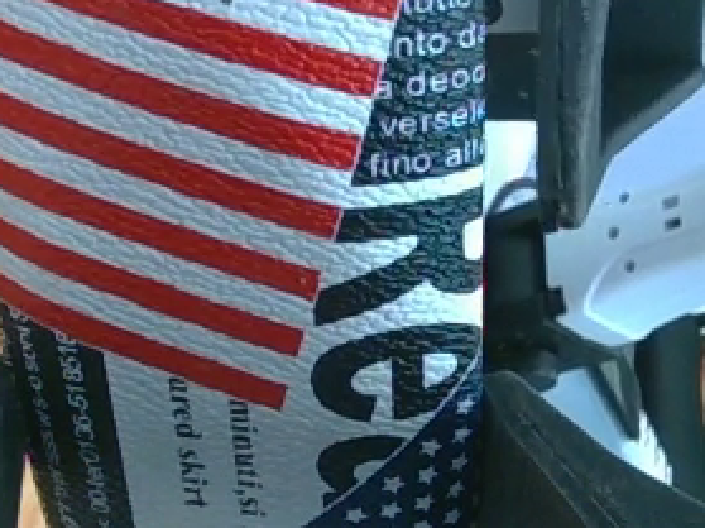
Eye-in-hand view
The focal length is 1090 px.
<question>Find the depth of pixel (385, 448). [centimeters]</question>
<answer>12.9</answer>
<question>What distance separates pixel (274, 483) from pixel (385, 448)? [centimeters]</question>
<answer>1.4</answer>
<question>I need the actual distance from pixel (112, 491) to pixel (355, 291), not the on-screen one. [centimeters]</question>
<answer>4.2</answer>
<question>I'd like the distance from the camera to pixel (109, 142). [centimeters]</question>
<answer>11.1</answer>
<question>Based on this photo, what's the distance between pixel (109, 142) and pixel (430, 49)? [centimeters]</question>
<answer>3.4</answer>
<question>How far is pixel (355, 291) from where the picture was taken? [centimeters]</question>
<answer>11.8</answer>
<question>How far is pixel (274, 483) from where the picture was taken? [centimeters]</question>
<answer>13.0</answer>
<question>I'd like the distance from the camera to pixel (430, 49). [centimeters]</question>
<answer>10.7</answer>
